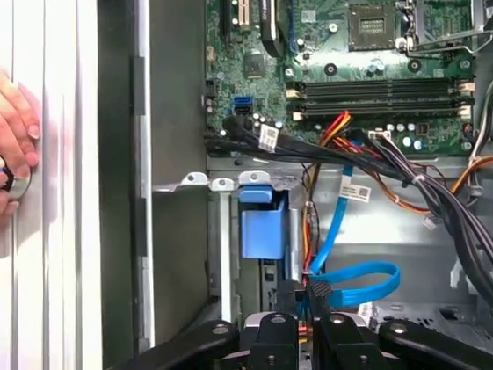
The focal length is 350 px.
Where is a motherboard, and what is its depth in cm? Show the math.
Position in the image: (321, 33)
Edges: (206, 48), (472, 52)
Apparent size = √((472 − 206)² + (52 − 48)²) = 266 px
Physical size ≈ 24.1 cm
Distance = focal length × physical size / apparent size = 350 × 24.1 / 266 = 31.7 cm
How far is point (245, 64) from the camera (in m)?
0.33
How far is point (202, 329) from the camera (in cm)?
10.8
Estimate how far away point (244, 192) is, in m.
0.18
